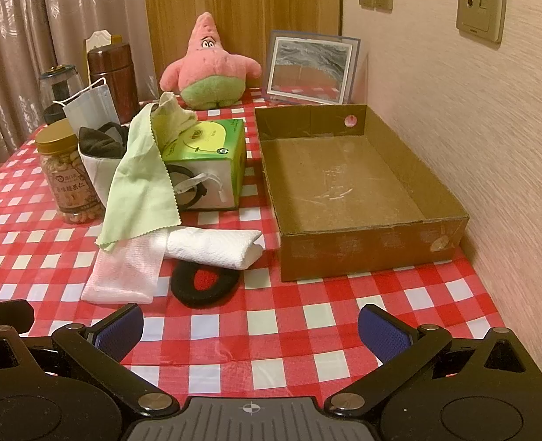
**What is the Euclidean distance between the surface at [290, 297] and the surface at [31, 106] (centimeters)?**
208.4 centimeters

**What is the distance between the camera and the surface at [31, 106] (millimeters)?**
1548 millimeters

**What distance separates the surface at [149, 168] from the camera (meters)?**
0.362 meters

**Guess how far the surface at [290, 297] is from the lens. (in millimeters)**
328 millimeters

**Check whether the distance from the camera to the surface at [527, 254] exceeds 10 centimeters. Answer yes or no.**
yes

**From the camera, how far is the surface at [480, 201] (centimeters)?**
34.1 centimeters

